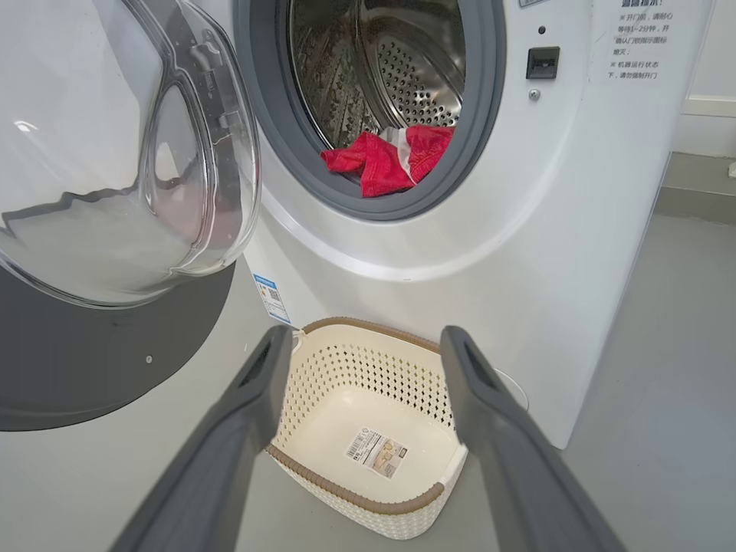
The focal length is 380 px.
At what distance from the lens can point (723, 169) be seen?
1009 mm

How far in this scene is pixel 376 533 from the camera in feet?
1.524

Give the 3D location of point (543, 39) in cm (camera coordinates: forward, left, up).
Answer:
(30.0, -13.2, 17.9)

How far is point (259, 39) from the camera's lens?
480mm

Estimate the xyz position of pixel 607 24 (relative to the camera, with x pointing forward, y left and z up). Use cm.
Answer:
(25.9, -15.7, 16.5)

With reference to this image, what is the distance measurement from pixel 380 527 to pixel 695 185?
1101 mm

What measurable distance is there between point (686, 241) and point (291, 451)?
0.999 metres

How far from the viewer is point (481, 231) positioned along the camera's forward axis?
415mm

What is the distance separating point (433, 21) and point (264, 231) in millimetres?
465

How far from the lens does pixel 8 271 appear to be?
9.21 inches

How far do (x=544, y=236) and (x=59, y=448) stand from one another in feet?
2.806

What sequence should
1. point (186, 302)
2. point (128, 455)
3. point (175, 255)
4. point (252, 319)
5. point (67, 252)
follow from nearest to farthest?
point (67, 252) < point (175, 255) < point (186, 302) < point (128, 455) < point (252, 319)

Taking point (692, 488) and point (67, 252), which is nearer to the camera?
point (67, 252)

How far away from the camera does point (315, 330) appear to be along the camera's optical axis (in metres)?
0.592

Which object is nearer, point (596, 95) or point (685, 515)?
point (596, 95)

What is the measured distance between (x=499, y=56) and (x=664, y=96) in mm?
126

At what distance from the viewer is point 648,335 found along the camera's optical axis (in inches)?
26.86

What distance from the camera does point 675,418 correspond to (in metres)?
0.545

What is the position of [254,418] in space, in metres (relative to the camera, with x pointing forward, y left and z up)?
(0.077, 0.024, -0.030)

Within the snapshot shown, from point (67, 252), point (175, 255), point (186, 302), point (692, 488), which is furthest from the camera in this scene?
point (692, 488)

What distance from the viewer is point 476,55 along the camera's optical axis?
1.086ft

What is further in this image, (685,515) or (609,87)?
(685,515)

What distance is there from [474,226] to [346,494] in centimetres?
31.2
